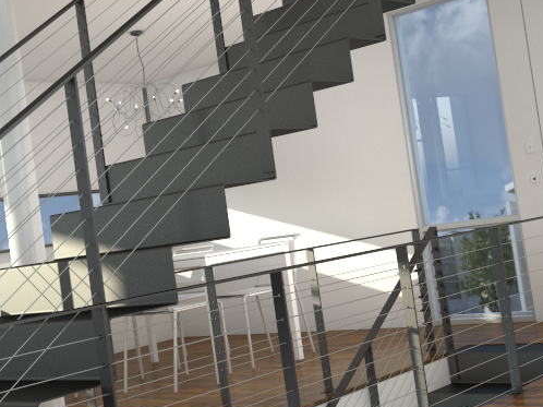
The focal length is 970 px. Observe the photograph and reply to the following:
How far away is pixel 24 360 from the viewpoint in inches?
115

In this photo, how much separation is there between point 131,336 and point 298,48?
4519mm

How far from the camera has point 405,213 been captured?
6.70 metres

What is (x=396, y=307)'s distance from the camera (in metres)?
6.82

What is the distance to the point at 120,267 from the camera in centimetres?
297

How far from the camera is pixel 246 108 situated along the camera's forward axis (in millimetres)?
3576

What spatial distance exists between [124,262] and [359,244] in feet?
13.7

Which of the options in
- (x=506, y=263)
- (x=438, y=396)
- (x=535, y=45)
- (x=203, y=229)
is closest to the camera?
(x=203, y=229)

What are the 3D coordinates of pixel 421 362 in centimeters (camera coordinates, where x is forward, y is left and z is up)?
(355, -55, -58)

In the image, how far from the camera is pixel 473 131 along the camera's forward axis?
6353 millimetres

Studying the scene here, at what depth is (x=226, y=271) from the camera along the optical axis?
7946mm

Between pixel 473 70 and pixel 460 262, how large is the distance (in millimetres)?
1304

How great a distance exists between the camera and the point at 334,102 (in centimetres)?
705

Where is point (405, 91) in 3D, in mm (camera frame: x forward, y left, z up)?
(6679, -932, 784)

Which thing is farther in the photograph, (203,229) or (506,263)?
(506,263)

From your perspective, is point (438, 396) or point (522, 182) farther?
point (522, 182)

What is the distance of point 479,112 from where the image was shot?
631cm

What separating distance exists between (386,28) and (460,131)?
2.98 ft

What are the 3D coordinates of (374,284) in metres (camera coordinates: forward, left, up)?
(6.93, -0.74, -0.58)

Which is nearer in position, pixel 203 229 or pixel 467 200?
pixel 203 229

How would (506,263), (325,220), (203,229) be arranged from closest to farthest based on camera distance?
(203,229) → (506,263) → (325,220)

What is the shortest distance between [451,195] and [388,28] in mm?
1247

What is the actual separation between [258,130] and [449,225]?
3537 millimetres
